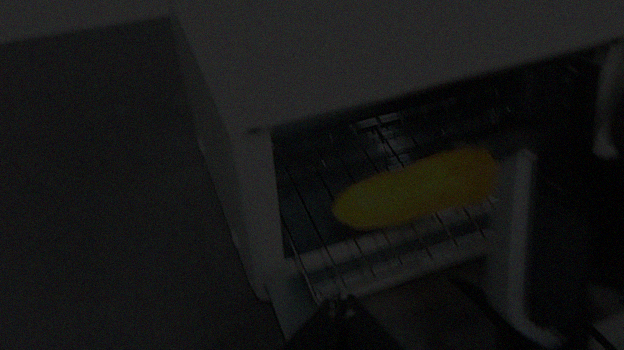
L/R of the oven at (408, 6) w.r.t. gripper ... Right
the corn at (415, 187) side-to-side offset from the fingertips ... Right by 2 inches
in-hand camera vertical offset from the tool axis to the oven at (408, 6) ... Up by 2 inches
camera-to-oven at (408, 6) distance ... 16 inches
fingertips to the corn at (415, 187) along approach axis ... 12 inches
